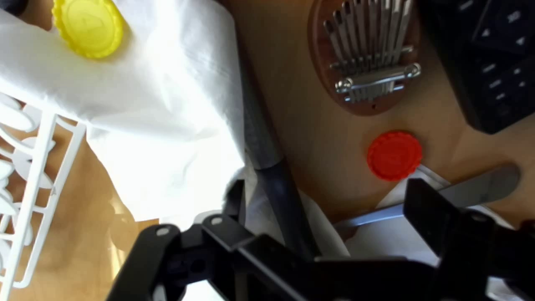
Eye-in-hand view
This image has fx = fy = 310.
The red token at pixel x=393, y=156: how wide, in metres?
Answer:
0.032 metres.
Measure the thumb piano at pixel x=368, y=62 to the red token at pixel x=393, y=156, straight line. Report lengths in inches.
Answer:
2.5 inches.
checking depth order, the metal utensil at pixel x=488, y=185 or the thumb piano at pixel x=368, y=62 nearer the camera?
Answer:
The thumb piano.
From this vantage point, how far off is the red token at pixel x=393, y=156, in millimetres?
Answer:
185 millimetres.
